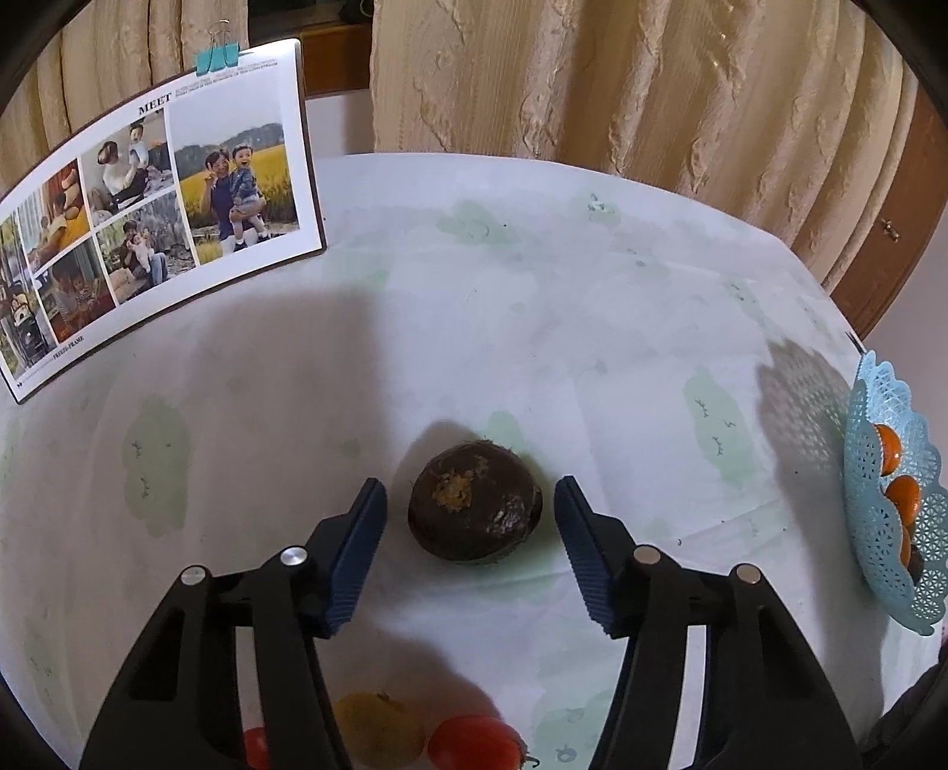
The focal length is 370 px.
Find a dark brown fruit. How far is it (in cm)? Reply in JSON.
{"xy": [475, 503], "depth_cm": 10.3}
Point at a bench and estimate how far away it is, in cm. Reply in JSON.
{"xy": [592, 308], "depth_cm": 19.3}
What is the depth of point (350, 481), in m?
0.13
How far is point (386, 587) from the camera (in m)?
0.11
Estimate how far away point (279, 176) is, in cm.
16.2
